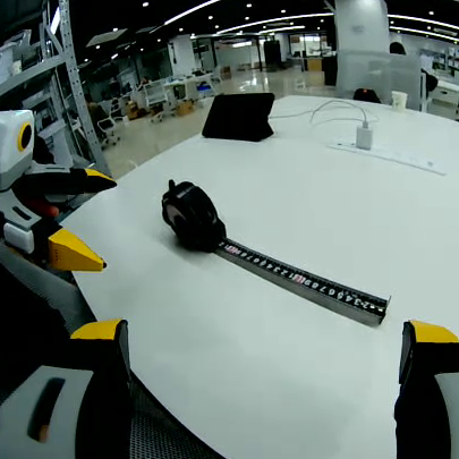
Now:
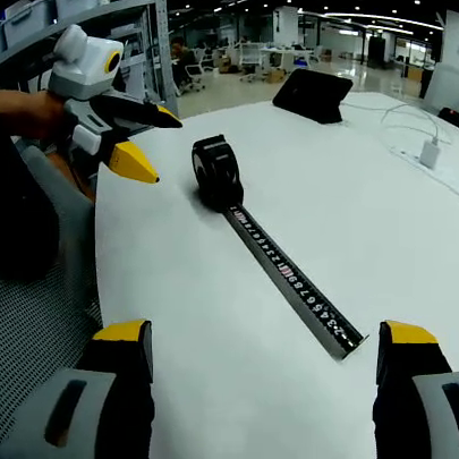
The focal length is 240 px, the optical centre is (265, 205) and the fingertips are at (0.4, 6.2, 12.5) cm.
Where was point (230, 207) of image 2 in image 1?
[219, 244]
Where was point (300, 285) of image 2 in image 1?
[316, 284]
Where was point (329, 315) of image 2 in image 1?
[352, 297]
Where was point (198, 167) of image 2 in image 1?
[175, 216]
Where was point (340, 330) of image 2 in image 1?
[366, 303]
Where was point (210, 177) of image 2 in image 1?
[191, 222]
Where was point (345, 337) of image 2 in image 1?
[373, 306]
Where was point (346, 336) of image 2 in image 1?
[374, 305]
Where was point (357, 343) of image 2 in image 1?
[385, 307]
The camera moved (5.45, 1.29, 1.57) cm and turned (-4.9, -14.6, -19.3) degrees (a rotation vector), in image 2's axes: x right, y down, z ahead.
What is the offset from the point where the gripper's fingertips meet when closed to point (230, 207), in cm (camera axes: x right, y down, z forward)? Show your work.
Match in image 1: (219, 244)
Lens distortion: small
Corrected for the turn = (219, 244) rotated by (4.9, 14.6, 19.3) degrees = (273, 216)
Parallax in x = 273 - 230 = 43 px
Pixels from centre = 273 - 265 = 8 px
Depth = (focal length · move right - pixels from centre · move ahead) / parallax = (240 · 5.45 - 8 · 1.57) / 43 = (1308 - 12.56) / 43 = 1295.44 / 43 = 30.1 cm
Right of the camera = (x - centre x) · depth / focal length = (230 - 265) · 30.1 / 240 = -4.4 cm
Down from the camera = (y - centre y) · depth / focal length = (207 - 205) · 30.1 / 240 = 0.3 cm
Offset = (right, down, depth) - fingertips = (-4.4, 0.3, 30.1) - (0.4, 6.2, 12.5) = (-4.8, -5.9, 17.6) cm
Would the fingertips close on that exact spot? no
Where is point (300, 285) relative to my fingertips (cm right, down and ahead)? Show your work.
Match in image 1: (316, 284)
Lens distortion: small
Corrected for the turn = (316, 284) rotated by (4.9, 14.6, 19.3) degrees = (353, 290)
Parallax in x = 353 - 300 = 53 px
Pixels from centre = 353 - 265 = 88 px
Depth = (focal length · move right - pixels from centre · move ahead) / parallax = (240 · 5.45 - 88 · 1.57) / 53 = (1308 - 138.16) / 53 = 1169.84 / 53 = 22.1 cm
Right of the camera ≈ 3.4 cm
Down from the camera ≈ 7.7 cm
Offset = (right, down, depth) - fingertips = (3.4, 7.7, 22.1) - (0.4, 6.2, 12.5) = (3.0, 1.5, 9.6) cm
Would the fingertips close on that exact spot? no
